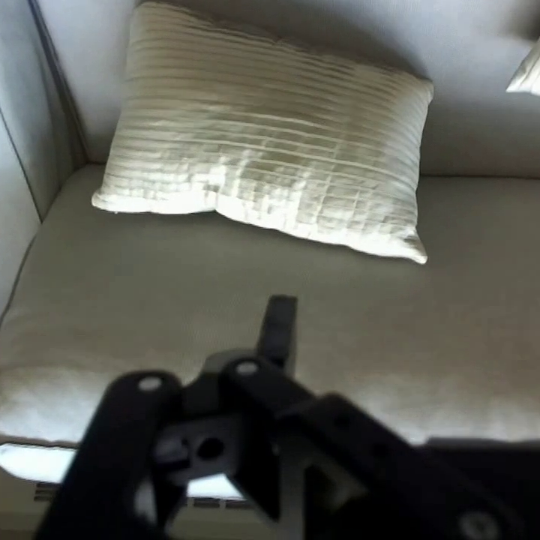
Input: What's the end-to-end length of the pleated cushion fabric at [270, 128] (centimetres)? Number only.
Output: 37.8
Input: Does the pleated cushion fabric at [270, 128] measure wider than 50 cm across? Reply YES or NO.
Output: NO
